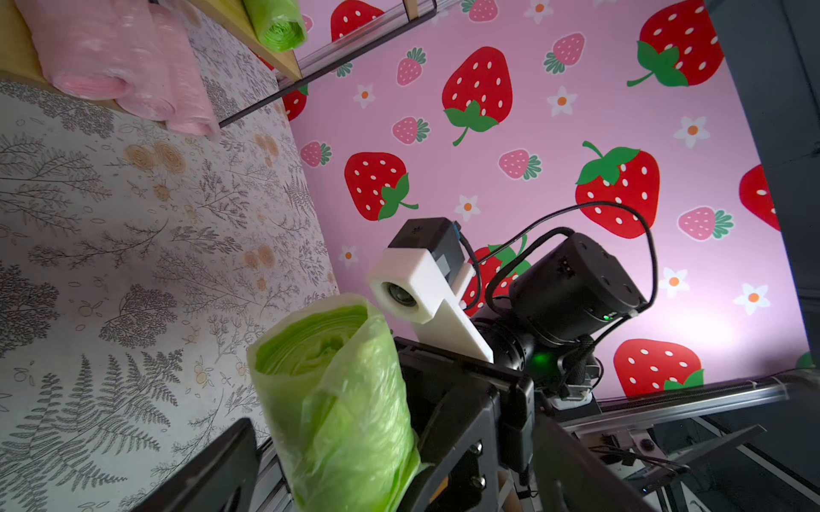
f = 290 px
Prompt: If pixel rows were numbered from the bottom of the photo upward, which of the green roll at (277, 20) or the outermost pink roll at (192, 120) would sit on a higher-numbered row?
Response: the green roll

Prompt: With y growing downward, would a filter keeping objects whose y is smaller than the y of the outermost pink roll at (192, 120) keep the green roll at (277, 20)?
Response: yes

